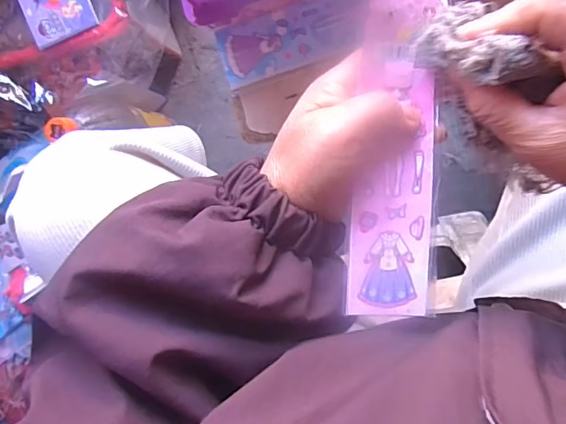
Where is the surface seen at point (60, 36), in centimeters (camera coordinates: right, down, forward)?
(-24.2, -19.1, 49.8)

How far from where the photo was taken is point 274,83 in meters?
0.36

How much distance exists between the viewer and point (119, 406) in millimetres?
240

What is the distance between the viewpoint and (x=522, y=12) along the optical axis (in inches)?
8.44

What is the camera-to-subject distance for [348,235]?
262 mm

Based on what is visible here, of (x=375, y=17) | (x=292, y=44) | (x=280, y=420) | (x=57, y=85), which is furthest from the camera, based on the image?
(x=57, y=85)

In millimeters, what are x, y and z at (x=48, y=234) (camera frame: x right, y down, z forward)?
(-152, 14, 301)

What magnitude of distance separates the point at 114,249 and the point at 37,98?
1.162ft

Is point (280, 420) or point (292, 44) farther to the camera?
point (292, 44)

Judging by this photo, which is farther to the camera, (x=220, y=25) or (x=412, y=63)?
(x=220, y=25)

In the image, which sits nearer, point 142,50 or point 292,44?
point 292,44

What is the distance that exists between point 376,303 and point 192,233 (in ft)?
0.36

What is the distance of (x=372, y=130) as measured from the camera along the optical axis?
23.6 centimetres

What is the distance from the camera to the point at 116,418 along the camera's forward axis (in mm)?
236

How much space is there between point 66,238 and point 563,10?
294mm

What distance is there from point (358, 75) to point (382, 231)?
0.09 m

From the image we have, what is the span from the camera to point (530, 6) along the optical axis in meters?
0.21

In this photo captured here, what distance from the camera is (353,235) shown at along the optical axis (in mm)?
261

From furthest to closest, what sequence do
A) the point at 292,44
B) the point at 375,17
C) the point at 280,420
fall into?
the point at 292,44 > the point at 375,17 > the point at 280,420

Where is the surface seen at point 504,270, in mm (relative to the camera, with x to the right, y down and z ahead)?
(199, 52, 439)

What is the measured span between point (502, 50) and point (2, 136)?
527 mm

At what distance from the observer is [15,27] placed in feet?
1.76

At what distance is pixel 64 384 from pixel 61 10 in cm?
40.7
